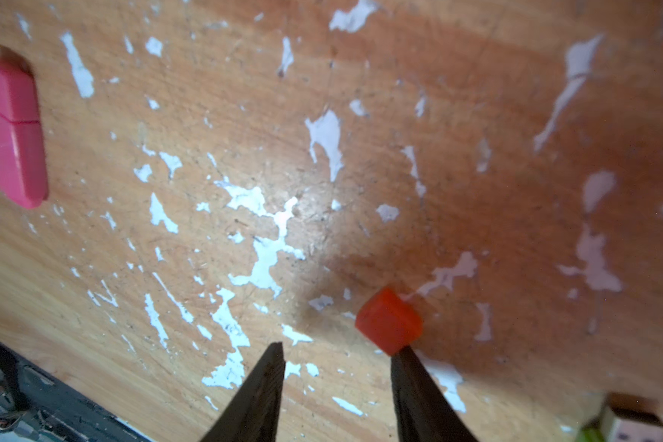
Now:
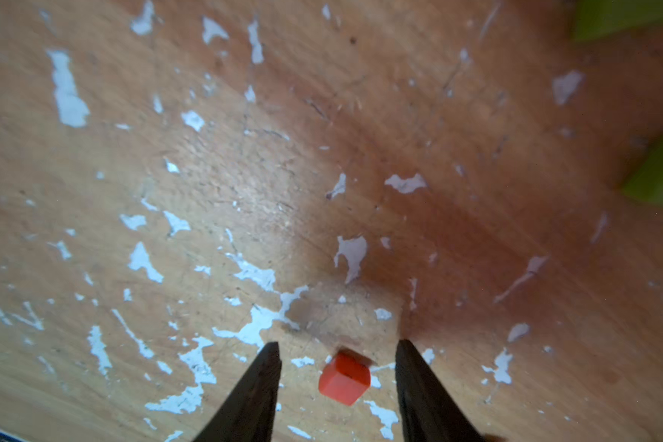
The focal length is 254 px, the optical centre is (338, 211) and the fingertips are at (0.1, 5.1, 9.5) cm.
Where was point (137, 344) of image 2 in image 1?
[178, 308]
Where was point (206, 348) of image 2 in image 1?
[230, 302]
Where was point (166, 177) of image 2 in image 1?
[152, 116]
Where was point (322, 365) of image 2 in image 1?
[343, 303]
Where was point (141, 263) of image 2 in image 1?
[159, 216]
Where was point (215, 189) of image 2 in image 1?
[187, 111]
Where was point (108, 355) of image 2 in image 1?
[163, 325]
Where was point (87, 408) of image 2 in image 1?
[164, 388]
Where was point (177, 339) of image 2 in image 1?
[206, 296]
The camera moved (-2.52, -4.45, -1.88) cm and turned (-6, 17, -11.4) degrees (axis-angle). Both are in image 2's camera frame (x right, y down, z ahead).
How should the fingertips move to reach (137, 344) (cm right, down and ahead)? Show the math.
Match in image 1: (178, 308)
Lens distortion: small
Corrected for the turn = (178, 308) rotated by (6, -17, 11.4) degrees = (33, 252)
Shift in x = 33 - 137 = -104 px
Pixels from centre = 33 - 338 = -305 px
Depth = (focal length · move right - pixels from centre · move ahead) / shift = (254 · (-2.52) - (-305) · (-1.88)) / (-104) = (-640.08 - 573.4) / (-104) = -1213.48 / (-104) = 11.7 cm
Right of the camera ≈ -9.3 cm
Down from the camera ≈ 5.7 cm
From the fingertips = (right, down, depth) - fingertips = (-9.3, 5.7, 11.7) - (0.1, 5.1, 9.5) = (-9.4, 0.6, 2.2) cm
Between the fingers? no
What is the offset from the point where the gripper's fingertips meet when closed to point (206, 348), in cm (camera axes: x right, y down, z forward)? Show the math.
Match in image 1: (230, 302)
Lens distortion: small
Corrected for the turn = (230, 302) rotated by (6, -17, 11.4) degrees = (113, 253)
Shift in y = 253 - 348 = -95 px
Pixels from centre = 253 - 211 = 42 px
Depth = (focal length · move down - pixels from centre · move ahead) / shift = (254 · (-4.45) - 42 · (-1.88)) / (-95) = (-1130.3 - (-78.96)) / (-95) = -1051.34 / (-95) = 11.1 cm
Right of the camera ≈ -5.8 cm
Down from the camera ≈ 5.6 cm
From the fingertips = (right, down, depth) - fingertips = (-5.8, 5.6, 11.1) - (0.1, 5.1, 9.5) = (-5.9, 0.5, 1.6) cm
Between the fingers? no
